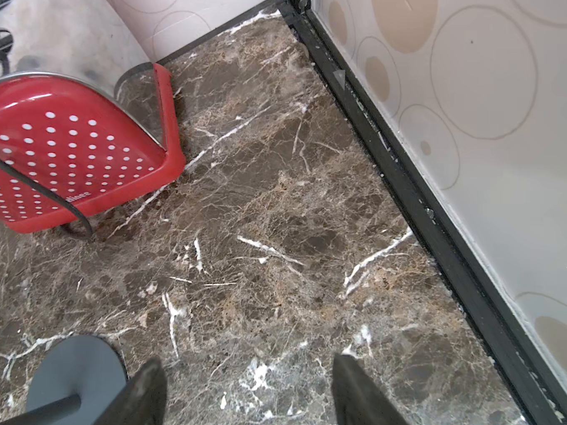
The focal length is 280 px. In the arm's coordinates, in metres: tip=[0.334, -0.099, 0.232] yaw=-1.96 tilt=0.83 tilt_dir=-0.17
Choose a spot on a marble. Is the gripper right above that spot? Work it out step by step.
Marble: pixel (268, 267)
Where the gripper would land: (297, 335)
Offset right in the picture ≈ -0.030 m
Offset up in the picture ≈ 0.068 m
Picture right, in the arm's axes = (cos(yaw), sin(yaw)) = (cos(-1.96), sin(-1.96)) = (-0.379, -0.925)
Picture up, in the arm's axes = (-sin(yaw), cos(yaw)) = (0.925, -0.379)
Move = offset right × picture right + offset up × picture up = -0.030 × (-0.379, -0.925) + 0.068 × (0.925, -0.379) = (0.074, 0.002) m
New position = tip + move = (0.334, -0.099) + (0.074, 0.002) = (0.408, -0.097) m
Length of the move = √(0.074² + 0.002²) = 0.074 m
Lined up (within 0.02 m)? 0.074 ≥ 0.02, so no
